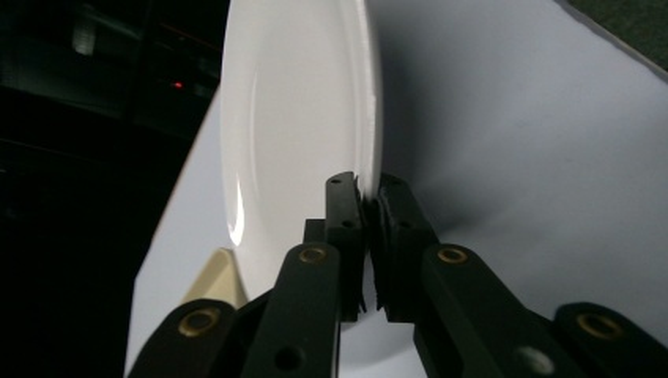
viewer distance to point (44, 66)	1327mm
plate pixel	(290, 118)
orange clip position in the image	not in this picture
